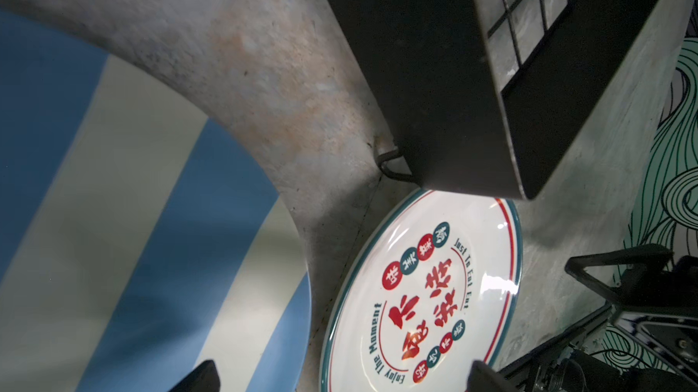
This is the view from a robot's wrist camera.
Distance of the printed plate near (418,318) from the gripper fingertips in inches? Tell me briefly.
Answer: 4.5 inches, roughly.
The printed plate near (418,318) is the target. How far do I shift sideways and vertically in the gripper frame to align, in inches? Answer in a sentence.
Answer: Move 2.2 inches to the right and 2.4 inches down.
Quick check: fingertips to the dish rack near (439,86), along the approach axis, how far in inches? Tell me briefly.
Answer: 1.2 inches along the approach axis.
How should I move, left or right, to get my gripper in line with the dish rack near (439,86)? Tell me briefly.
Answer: Easy: right.
